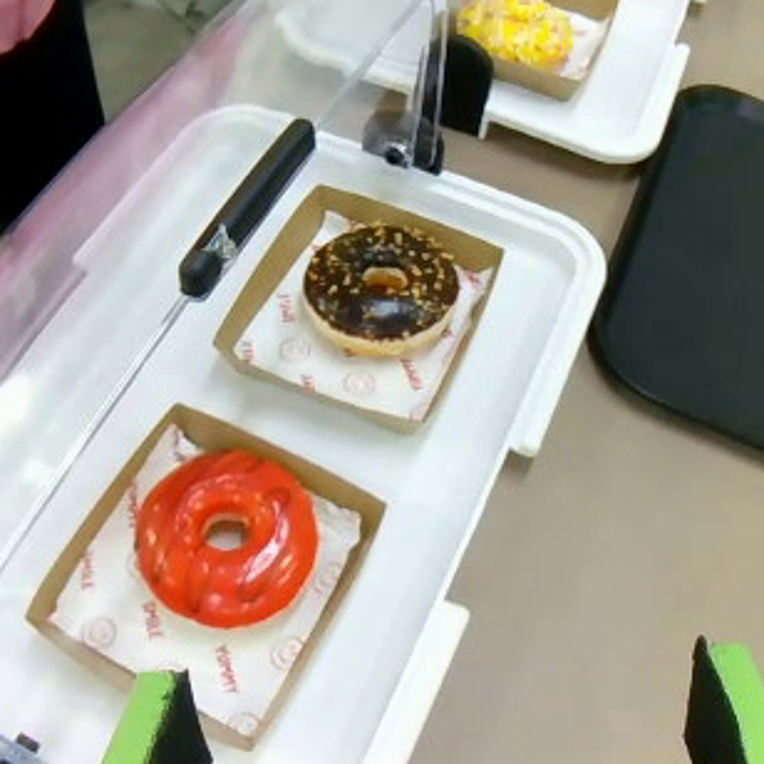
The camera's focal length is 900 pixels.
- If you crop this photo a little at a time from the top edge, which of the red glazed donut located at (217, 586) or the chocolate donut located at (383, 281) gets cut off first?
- The chocolate donut.
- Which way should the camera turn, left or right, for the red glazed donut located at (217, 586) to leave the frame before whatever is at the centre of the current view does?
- Right.
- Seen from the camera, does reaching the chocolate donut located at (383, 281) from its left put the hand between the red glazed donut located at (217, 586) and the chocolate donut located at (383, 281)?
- Yes.
